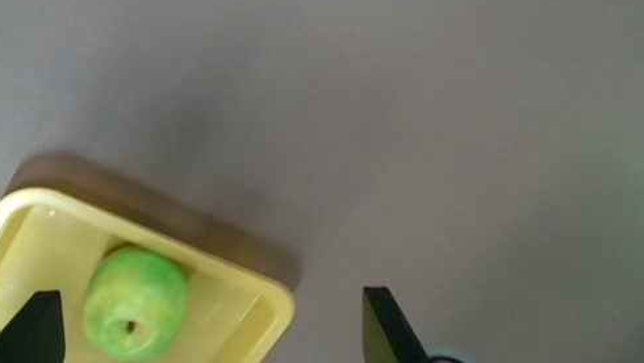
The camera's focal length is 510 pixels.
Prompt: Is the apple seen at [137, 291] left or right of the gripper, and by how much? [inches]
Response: Left: 2.7 inches.

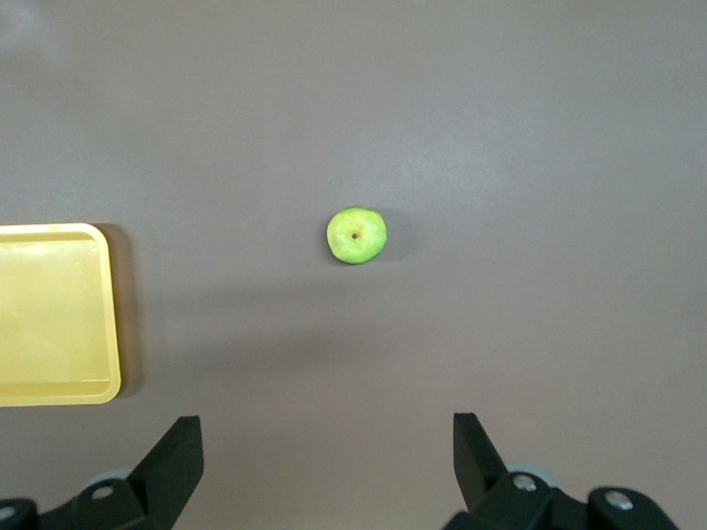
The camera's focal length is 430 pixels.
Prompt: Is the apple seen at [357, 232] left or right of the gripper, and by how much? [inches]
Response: Right: 0.6 inches.

